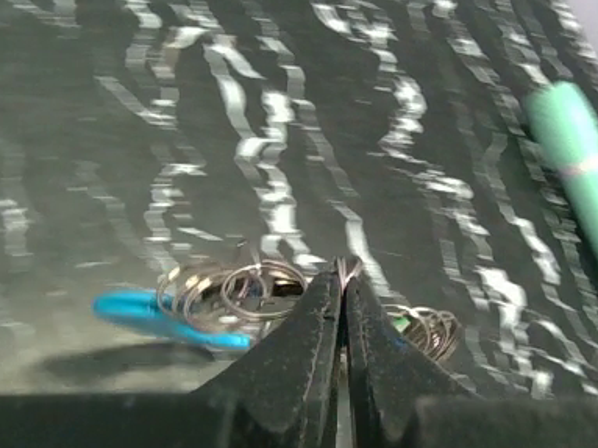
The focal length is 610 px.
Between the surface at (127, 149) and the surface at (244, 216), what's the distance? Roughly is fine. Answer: roughly 0.07 m
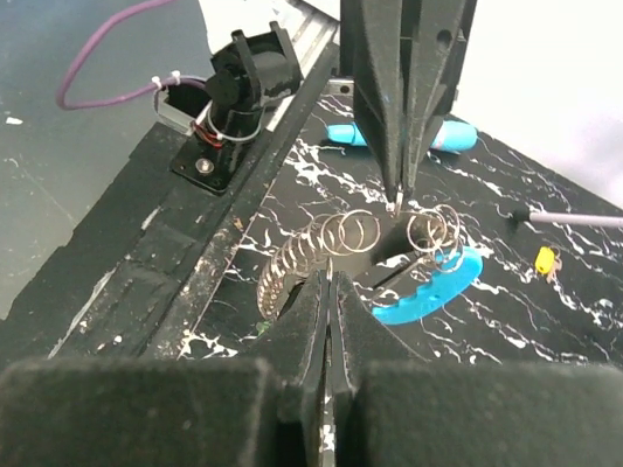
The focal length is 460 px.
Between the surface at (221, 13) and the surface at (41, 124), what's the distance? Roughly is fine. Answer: roughly 0.24 m
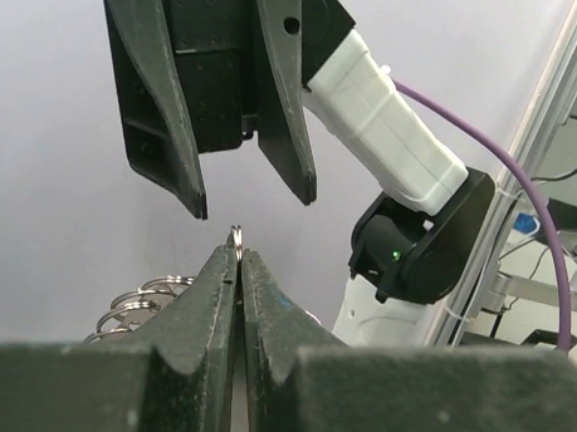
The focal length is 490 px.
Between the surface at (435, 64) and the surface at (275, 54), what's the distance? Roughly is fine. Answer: roughly 0.58 m
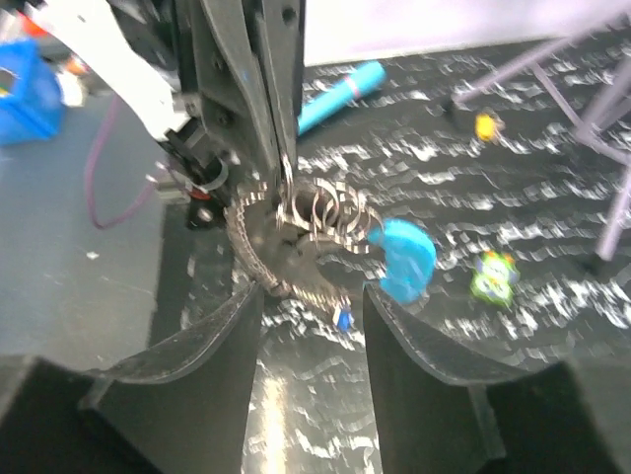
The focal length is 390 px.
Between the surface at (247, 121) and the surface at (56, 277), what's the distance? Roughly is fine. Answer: roughly 0.60 m
